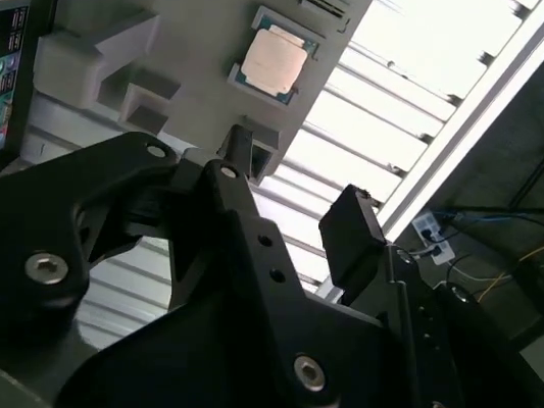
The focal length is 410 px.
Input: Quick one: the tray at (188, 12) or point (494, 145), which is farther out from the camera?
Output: Point (494, 145)
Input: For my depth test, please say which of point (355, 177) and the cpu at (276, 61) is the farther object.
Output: Point (355, 177)
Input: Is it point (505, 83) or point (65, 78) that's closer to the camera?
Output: Point (65, 78)
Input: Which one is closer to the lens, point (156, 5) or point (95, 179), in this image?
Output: Point (95, 179)
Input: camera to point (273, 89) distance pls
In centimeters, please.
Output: 32.5 cm
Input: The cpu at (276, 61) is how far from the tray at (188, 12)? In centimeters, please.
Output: 7.8 cm
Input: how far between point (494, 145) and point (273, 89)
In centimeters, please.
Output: 114.7 cm
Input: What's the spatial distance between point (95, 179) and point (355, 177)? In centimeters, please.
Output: 32.6 cm
